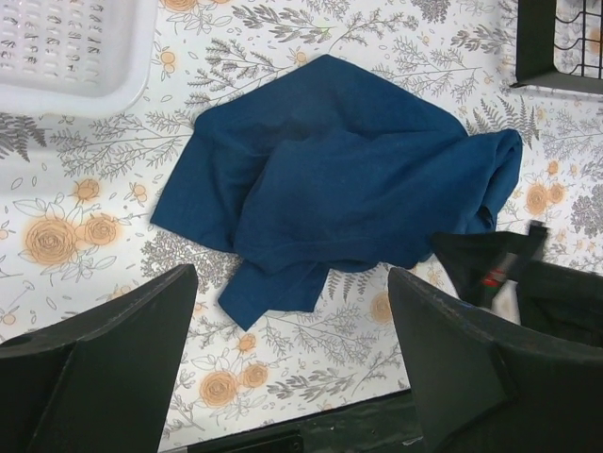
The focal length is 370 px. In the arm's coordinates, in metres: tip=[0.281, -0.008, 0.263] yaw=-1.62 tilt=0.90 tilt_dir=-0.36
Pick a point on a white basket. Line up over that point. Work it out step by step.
White basket: pixel (76, 56)
Where the gripper would land: (208, 240)
Offset right in the picture ≈ -0.116 m
Offset up in the picture ≈ 0.166 m
Picture right, in the arm's axes = (cos(yaw), sin(yaw)) = (cos(-1.62), sin(-1.62)) = (-0.049, -0.999)
Picture up, in the arm's axes = (-sin(yaw), cos(yaw)) = (0.999, -0.049)
Move = offset right × picture right + offset up × picture up = -0.116 × (-0.049, -0.999) + 0.166 × (0.999, -0.049) = (0.172, 0.108) m
Target = tip + move = (0.281, -0.008) + (0.172, 0.108) = (0.453, 0.100) m
Length of the move = √(0.172² + 0.108²) = 0.203 m
Lined up to begin with (within 0.02 m)? 0.203 ≥ 0.02, so no
